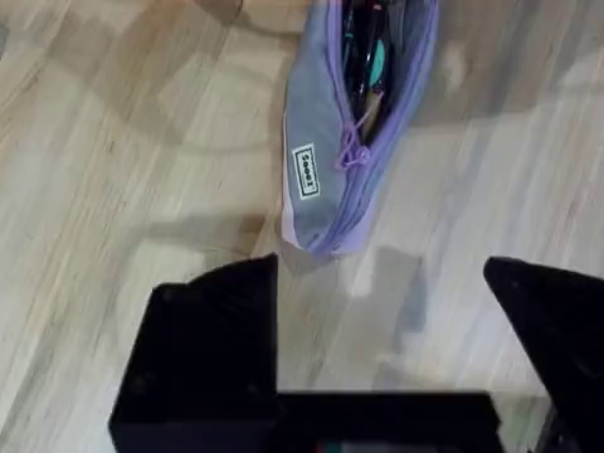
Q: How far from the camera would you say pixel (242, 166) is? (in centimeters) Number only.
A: 39.6
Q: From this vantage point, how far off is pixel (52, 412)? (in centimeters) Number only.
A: 36.8
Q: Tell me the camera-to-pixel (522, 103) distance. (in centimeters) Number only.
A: 42.1
